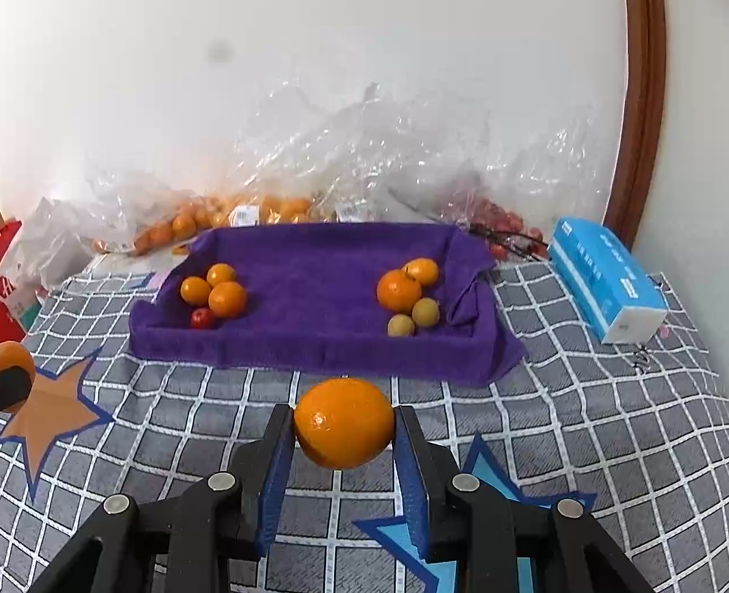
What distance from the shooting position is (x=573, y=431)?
9.23 inches

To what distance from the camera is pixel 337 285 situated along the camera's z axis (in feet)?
1.298

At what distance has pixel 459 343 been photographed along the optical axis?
0.279 meters

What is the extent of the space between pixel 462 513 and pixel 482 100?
56.9 cm

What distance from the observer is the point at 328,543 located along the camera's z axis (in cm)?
18.0

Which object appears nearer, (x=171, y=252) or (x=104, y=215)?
(x=104, y=215)

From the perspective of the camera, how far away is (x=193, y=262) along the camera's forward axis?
15.12 inches

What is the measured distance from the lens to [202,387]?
289 mm

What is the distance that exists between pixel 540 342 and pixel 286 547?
0.288 m

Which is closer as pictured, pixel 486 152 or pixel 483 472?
pixel 483 472

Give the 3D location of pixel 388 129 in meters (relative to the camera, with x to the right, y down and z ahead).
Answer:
(0.032, -0.212, 0.413)

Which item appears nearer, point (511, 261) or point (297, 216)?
point (511, 261)

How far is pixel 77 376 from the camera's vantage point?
0.286 meters

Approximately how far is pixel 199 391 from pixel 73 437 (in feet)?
0.474

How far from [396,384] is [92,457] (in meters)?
0.279

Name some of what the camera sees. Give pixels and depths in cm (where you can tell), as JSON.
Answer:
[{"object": "blue tissue pack", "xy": [601, 279], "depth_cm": 30.9}, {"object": "purple towel tray", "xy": [313, 337], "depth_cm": 28.8}, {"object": "red fruit", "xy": [203, 318], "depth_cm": 33.5}, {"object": "blue star", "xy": [452, 572]}, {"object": "brown star", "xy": [49, 412], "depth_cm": 24.6}]

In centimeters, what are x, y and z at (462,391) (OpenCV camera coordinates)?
(8.2, 7.7, 27.9)

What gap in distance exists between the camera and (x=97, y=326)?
36.1 cm
